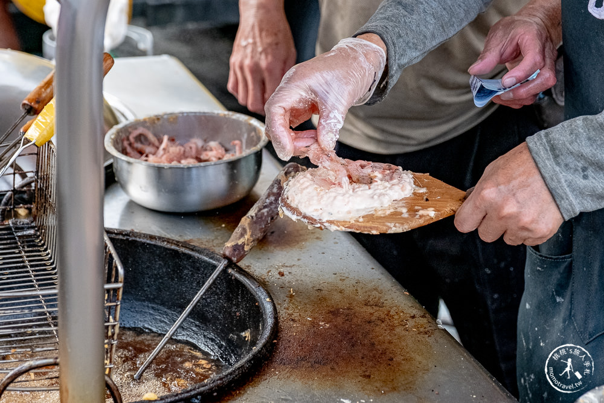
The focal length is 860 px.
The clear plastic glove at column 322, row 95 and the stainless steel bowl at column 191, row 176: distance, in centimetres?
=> About 23.1 cm.
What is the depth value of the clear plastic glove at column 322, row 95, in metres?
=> About 0.913 m.
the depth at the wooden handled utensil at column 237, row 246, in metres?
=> About 0.955 m.
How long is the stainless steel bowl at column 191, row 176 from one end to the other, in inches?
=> About 7.4 in.
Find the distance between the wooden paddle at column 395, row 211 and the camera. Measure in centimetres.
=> About 93.7 cm.
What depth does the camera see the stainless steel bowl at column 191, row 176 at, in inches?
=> About 41.8 in.
